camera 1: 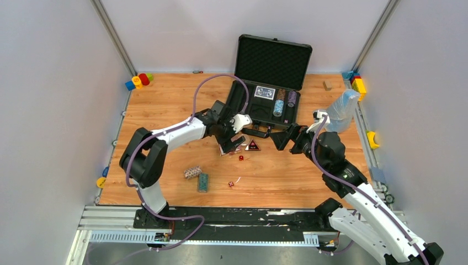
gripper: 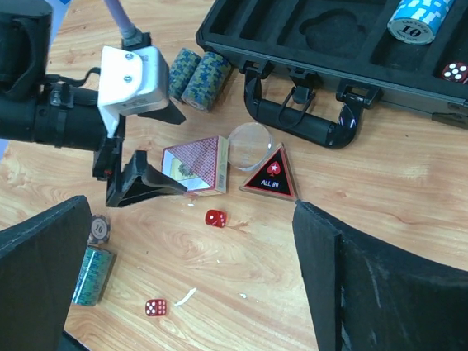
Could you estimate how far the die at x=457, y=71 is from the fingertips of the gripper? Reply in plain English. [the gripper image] roughly 258mm
